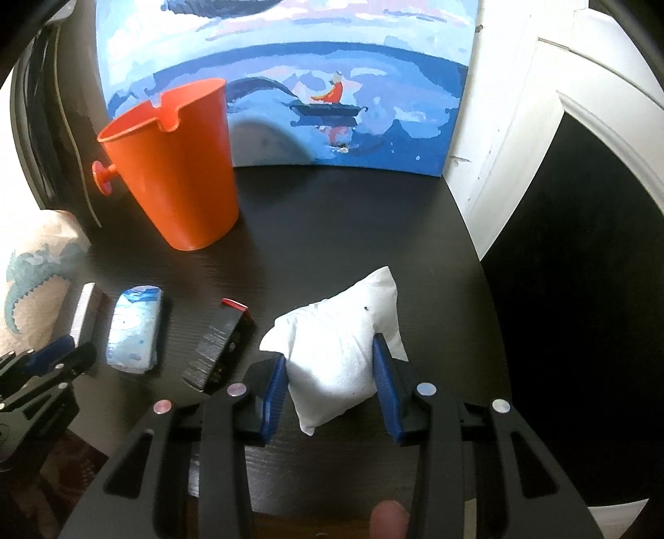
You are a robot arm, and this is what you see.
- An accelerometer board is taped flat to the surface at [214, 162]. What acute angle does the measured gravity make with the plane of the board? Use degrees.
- about 6°
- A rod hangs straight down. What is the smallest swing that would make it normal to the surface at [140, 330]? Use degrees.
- about 1°
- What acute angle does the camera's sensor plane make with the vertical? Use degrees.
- about 54°
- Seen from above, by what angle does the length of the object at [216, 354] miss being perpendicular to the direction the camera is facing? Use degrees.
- about 70°
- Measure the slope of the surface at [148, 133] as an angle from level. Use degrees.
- about 84°
